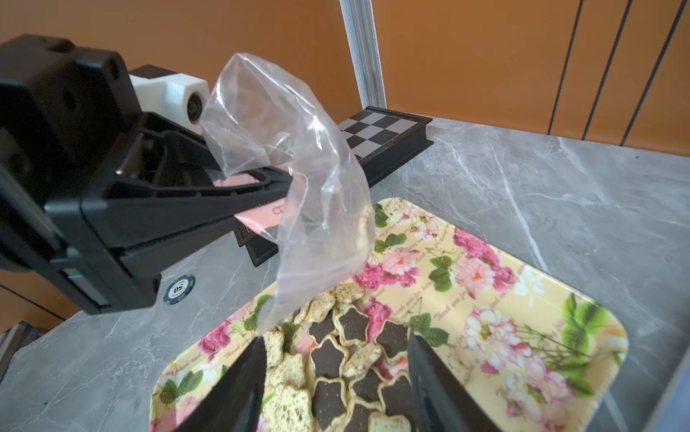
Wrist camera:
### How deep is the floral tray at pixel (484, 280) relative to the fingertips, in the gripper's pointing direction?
around 10 centimetres

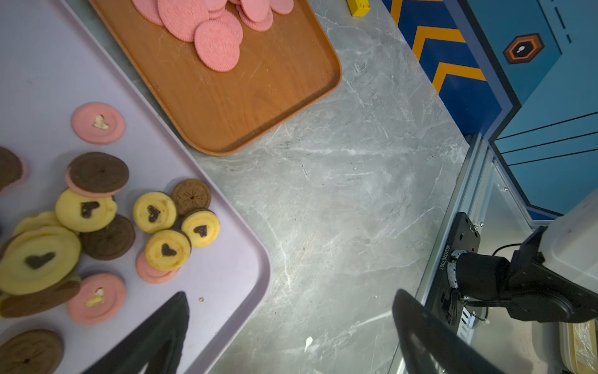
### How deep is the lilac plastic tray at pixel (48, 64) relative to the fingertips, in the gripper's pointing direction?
around 11 centimetres

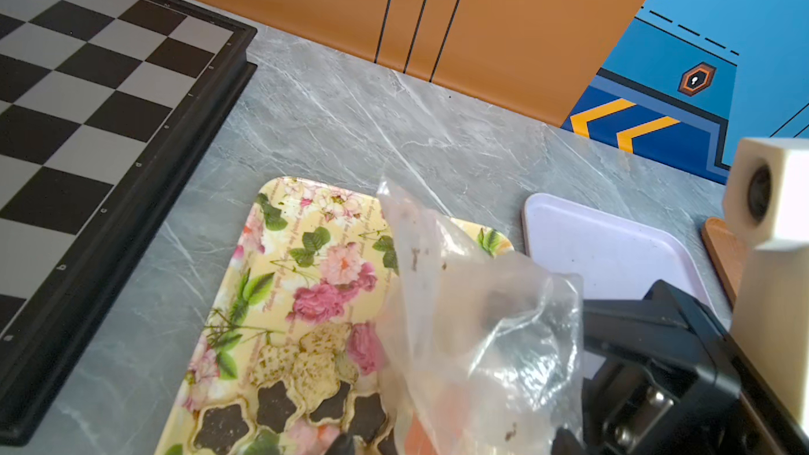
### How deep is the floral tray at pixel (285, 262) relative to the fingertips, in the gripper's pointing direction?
around 18 centimetres

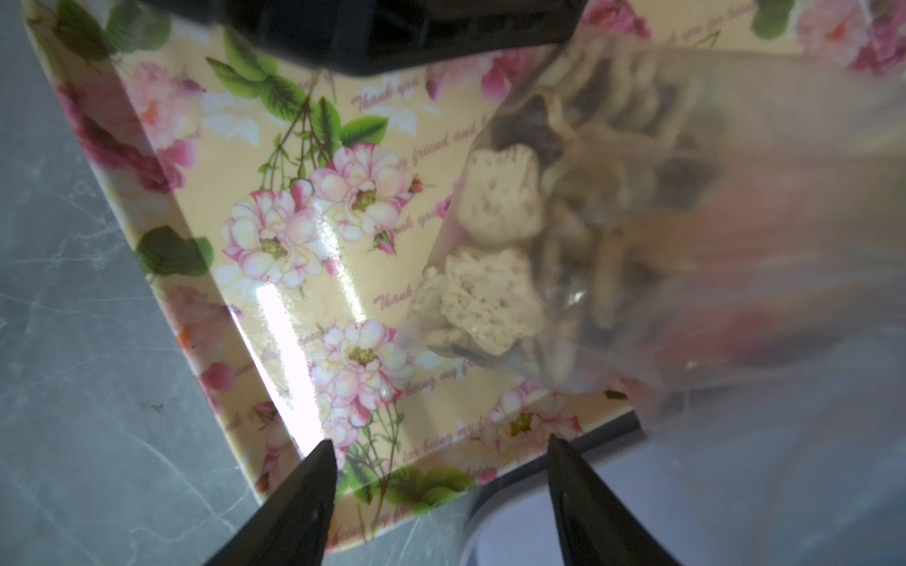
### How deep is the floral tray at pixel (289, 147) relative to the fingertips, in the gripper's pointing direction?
around 6 centimetres

